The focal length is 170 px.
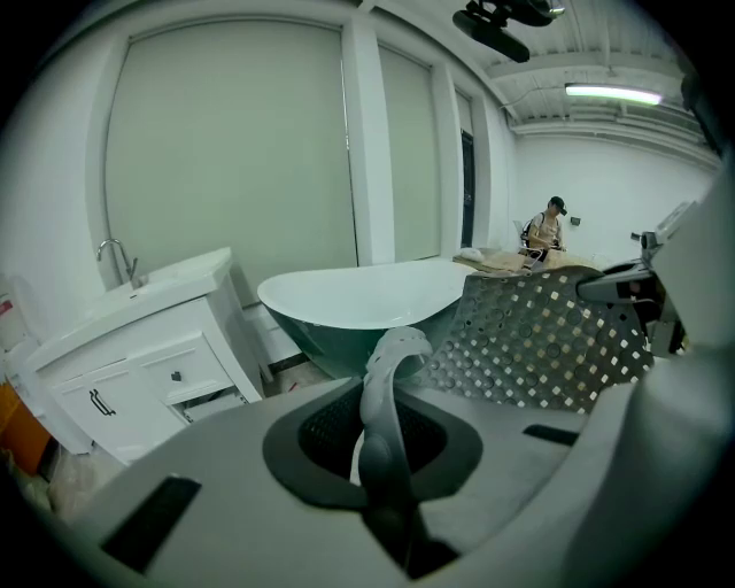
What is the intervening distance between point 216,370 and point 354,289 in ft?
2.552

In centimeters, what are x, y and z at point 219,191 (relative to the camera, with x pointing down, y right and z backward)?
(-56.3, -79.6, -68.5)

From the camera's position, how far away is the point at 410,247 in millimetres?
1546

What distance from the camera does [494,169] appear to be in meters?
1.705

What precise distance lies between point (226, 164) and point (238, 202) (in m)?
0.228

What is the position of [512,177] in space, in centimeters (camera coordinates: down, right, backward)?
(-197.9, 242.5, -206.9)

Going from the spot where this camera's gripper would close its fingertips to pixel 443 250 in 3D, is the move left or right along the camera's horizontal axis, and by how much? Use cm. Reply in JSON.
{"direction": "right", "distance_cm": 83.0}

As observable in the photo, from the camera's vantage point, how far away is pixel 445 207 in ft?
5.230

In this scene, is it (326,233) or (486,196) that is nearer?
(326,233)

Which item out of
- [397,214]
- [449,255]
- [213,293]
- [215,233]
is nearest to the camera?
[213,293]

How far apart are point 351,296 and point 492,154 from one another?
2.585 m

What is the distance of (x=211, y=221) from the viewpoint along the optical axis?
0.715 m

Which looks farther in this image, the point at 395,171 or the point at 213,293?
the point at 395,171

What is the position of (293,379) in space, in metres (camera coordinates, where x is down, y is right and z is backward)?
(0.448, -0.395, -0.833)

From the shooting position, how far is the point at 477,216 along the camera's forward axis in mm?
2072

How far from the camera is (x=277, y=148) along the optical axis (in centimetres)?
76.4

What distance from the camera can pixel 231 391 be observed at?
473 mm

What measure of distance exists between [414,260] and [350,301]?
897 millimetres

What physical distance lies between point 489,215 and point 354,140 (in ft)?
6.572

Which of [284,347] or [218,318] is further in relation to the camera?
[284,347]

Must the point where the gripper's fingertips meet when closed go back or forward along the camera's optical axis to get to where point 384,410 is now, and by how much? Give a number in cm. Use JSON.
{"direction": "back", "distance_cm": 2.5}

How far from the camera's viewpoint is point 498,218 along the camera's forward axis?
2.089 m

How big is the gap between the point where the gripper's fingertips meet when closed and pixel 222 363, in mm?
563

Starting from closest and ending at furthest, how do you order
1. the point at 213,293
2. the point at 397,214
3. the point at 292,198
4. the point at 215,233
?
the point at 213,293, the point at 215,233, the point at 292,198, the point at 397,214

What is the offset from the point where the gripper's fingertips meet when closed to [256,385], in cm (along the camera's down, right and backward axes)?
(31.3, -46.0, -48.3)

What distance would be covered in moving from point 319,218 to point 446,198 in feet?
4.280

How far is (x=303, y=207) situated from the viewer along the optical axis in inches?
38.67
